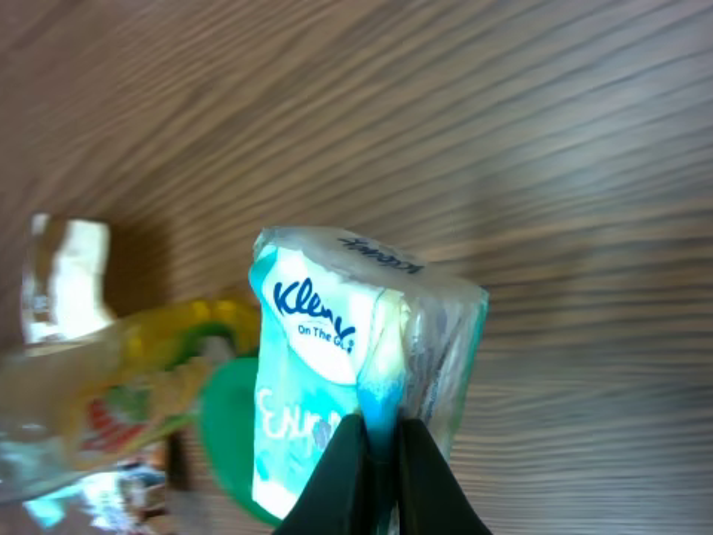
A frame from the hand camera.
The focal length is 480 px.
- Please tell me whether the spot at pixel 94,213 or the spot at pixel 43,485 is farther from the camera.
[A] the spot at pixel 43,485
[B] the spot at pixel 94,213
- B
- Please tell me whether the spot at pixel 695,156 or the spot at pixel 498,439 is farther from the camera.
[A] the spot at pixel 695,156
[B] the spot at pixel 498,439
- B
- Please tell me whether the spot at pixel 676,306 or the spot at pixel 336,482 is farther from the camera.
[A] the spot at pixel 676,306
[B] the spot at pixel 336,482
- A
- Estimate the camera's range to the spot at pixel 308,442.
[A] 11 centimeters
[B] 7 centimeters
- A
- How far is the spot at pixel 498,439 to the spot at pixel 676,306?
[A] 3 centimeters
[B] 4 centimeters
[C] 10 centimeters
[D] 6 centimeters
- C
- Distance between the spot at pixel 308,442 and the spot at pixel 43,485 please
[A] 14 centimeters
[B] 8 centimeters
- A
